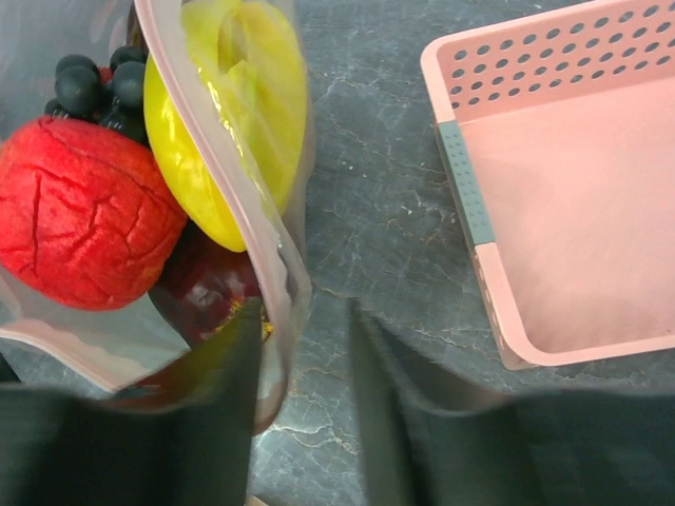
Input: Work out how far the surface at <91, 391> is from the surface at <591, 384>. Use a full sentence.
Output: The surface at <591, 384> lies at a distance from the surface at <91, 391> of about 335 millimeters.
Input: Could you estimate how far the surface at <603, 196> is from the camera? Use a full sentence.
Output: The distance from the camera to the surface at <603, 196> is 325 millimeters.
Input: Are the camera and the surface at <60, 136> separated by more than 80 millimeters?
Output: Yep.
Input: What distance is the surface at <300, 426> from the camera at? Use a full sentence.
Output: The surface at <300, 426> sits 294 millimeters from the camera.
Input: Work out how far the surface at <300, 426> is from the surface at <603, 196>. Use a full sentence.
Output: The direct distance between the surface at <300, 426> and the surface at <603, 196> works out to 259 millimeters.
